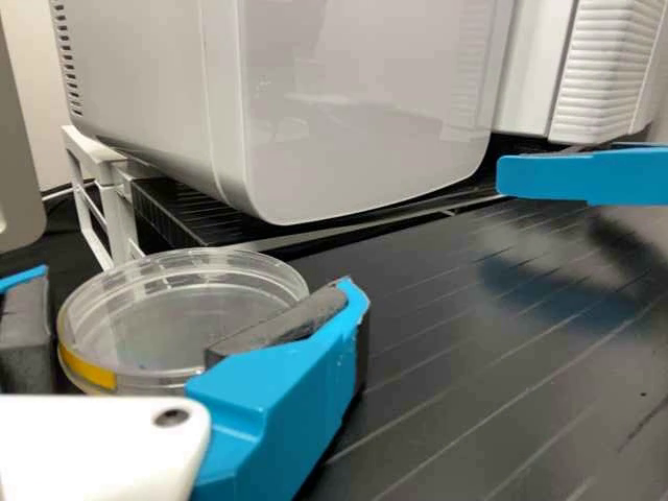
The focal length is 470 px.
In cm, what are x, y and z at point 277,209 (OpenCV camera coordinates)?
(-3.2, -2.2, 27.7)

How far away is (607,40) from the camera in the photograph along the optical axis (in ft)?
1.266

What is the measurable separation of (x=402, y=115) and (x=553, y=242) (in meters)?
0.132

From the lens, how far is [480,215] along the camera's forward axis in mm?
358

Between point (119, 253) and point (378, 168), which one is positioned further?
point (119, 253)

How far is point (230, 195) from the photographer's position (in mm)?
280

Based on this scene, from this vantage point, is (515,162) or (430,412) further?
(515,162)

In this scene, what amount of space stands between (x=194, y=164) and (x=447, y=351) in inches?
7.57

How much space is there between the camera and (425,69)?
330 millimetres

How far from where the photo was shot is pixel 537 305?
0.228 metres

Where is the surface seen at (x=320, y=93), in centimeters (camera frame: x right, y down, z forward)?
(-0.6, -8.9, 27.2)

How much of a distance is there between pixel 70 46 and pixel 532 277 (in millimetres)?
416

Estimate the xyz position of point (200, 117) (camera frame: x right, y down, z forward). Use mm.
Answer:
(-75, -75, 272)

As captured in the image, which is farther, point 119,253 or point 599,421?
point 119,253

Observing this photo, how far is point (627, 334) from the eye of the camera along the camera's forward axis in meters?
0.206

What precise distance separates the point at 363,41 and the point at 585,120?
0.791 ft

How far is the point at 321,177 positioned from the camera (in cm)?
29.4

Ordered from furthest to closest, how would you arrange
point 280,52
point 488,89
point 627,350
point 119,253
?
point 119,253
point 488,89
point 280,52
point 627,350

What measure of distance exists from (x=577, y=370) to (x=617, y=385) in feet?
0.045

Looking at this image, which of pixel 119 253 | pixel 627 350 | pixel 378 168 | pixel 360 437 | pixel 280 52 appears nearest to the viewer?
pixel 360 437

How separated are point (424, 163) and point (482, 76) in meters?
0.093

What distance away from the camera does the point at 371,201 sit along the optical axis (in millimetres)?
336

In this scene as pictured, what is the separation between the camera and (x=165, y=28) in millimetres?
276
